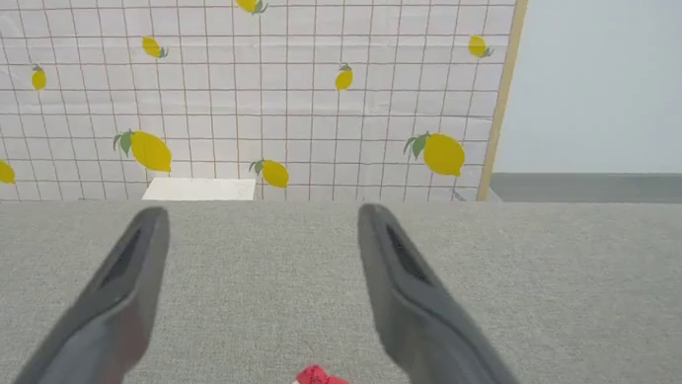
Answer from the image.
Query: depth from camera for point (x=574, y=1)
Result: Maybe 108 cm.
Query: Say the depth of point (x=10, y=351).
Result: Roughly 27 cm.
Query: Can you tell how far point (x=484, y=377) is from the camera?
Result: It's 7 cm away.
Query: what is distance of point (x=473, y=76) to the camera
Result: I'd say 94 cm.
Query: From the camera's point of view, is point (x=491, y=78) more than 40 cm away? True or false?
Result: true
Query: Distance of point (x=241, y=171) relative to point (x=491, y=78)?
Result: 50 cm
